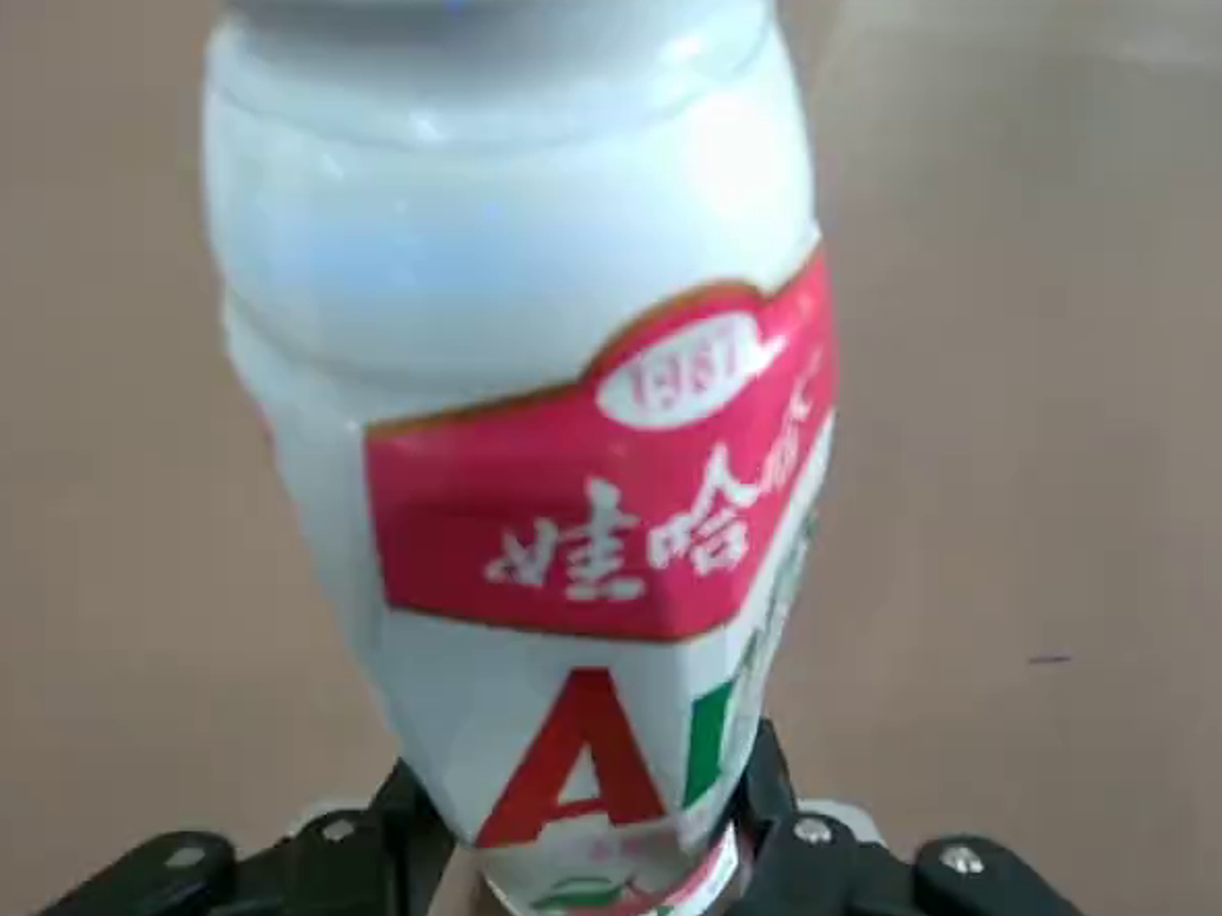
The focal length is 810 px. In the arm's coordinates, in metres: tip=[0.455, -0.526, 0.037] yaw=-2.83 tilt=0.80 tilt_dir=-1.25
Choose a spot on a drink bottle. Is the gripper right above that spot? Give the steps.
Drink bottle: pixel (582, 462)
Going straight down, the gripper lands at: (613, 818)
Gap right in the picture ≈ 0.007 m (as if seen from straight overhead; perspective puts the point's pixel left of the landing spot)
Gap up in the picture ≈ -0.019 m (as if seen from straight overhead; perspective puts the point's pixel above the landing spot)
Picture right, in the arm's axes = (cos(yaw), sin(yaw)) = (cos(-2.83), sin(-2.83)) = (-0.952, -0.307)
Picture up, in the arm's axes = (-sin(yaw), cos(yaw)) = (0.307, -0.952)
Move = gap right × picture right + gap up × picture up = 0.007 × (-0.952, -0.307) + (-0.019) × (0.307, -0.952) = (-0.012, 0.016) m
New position = tip + move = (0.455, -0.526) + (-0.012, 0.016) = (0.443, -0.510) m
Length of the move = √((-0.012)² + 0.016²) = 0.02000 m
Lined up (within 0.02 m)? 0.02000 ≥ 0.02, so no
